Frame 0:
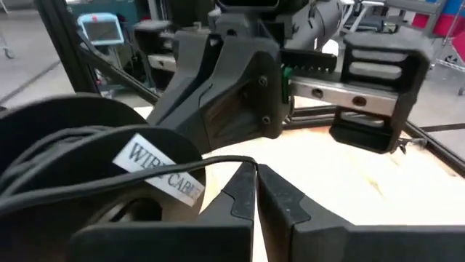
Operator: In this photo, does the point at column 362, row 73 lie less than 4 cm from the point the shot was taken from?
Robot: no
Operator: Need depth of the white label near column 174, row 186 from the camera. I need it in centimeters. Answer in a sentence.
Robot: From where the picture was taken, the white label near column 174, row 186 is about 8.6 cm away.
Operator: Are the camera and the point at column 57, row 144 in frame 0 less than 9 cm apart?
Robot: yes
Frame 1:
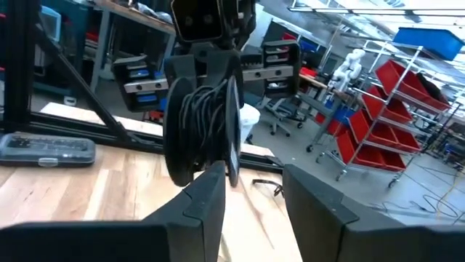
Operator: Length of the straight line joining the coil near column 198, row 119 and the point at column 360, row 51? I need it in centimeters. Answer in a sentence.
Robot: As the crow flies, the coil near column 198, row 119 to the point at column 360, row 51 is 367.3 cm.
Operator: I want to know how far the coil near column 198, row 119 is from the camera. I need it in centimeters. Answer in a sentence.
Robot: Measured from the camera, the coil near column 198, row 119 is 13.1 cm away.
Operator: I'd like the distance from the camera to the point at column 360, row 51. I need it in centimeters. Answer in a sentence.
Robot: The point at column 360, row 51 appears at a camera distance of 317.6 cm.
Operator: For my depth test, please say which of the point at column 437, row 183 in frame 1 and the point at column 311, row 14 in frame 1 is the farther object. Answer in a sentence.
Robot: Depth comparison of the point at column 437, row 183 in frame 1 and the point at column 311, row 14 in frame 1: the farther is the point at column 311, row 14 in frame 1.
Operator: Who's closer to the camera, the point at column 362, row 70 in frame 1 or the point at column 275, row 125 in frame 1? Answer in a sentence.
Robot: Of the point at column 362, row 70 in frame 1 and the point at column 275, row 125 in frame 1, nearest the camera position is the point at column 362, row 70 in frame 1.
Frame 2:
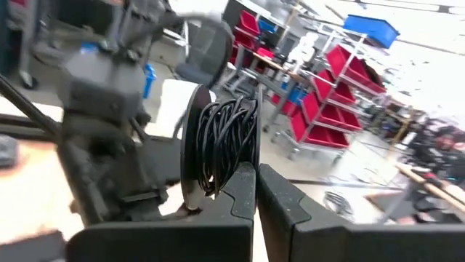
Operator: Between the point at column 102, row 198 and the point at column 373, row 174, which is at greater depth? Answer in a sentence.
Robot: Given the point at column 102, row 198 and the point at column 373, row 174, the farther one from the lens is the point at column 373, row 174.
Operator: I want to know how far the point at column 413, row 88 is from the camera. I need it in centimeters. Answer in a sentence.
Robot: The point at column 413, row 88 sits 450.2 cm from the camera.
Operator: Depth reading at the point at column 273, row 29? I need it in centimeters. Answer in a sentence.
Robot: The z-distance from the camera to the point at column 273, row 29 is 508.5 cm.
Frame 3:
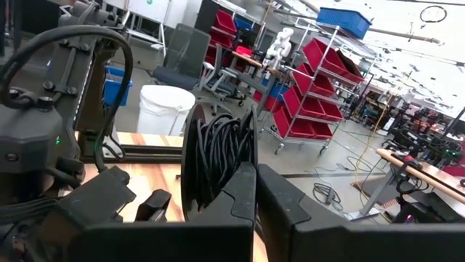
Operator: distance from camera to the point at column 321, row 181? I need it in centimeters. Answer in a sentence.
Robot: Looking through the camera, the point at column 321, row 181 is about 299.1 cm away.
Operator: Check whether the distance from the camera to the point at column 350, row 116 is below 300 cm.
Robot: no
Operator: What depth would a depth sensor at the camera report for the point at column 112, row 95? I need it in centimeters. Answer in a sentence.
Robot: Relative to the camera, the point at column 112, row 95 sits at a depth of 185.4 cm.
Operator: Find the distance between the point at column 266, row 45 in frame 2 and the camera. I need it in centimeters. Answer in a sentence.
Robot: The point at column 266, row 45 in frame 2 appears at a camera distance of 474.9 cm.
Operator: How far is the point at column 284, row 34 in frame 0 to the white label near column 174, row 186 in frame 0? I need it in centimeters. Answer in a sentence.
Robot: The white label near column 174, row 186 in frame 0 lies at a distance from the point at column 284, row 34 in frame 0 of about 9.6 cm.
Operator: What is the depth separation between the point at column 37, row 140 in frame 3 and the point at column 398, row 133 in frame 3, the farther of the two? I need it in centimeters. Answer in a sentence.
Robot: The distance from the camera to the point at column 398, row 133 in frame 3 exceeds that to the point at column 37, row 140 in frame 3 by 228.8 cm.
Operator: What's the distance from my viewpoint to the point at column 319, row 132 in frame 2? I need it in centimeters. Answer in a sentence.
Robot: From where the picture was taken, the point at column 319, row 132 in frame 2 is about 338.7 cm away.
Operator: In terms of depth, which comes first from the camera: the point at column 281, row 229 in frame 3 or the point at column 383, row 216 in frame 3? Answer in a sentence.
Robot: Comparing the point at column 281, row 229 in frame 3 and the point at column 383, row 216 in frame 3, the smaller distance from the camera belongs to the point at column 281, row 229 in frame 3.
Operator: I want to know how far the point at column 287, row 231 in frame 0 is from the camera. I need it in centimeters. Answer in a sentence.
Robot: Measured from the camera, the point at column 287, row 231 in frame 0 is 6.3 cm away.
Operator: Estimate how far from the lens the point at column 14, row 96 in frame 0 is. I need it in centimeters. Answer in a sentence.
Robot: The picture puts the point at column 14, row 96 in frame 0 at a depth of 247.9 cm.
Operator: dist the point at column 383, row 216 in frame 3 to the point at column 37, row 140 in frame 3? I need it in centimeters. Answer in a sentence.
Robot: Taking depth into account, the point at column 383, row 216 in frame 3 and the point at column 37, row 140 in frame 3 are 331.5 cm apart.
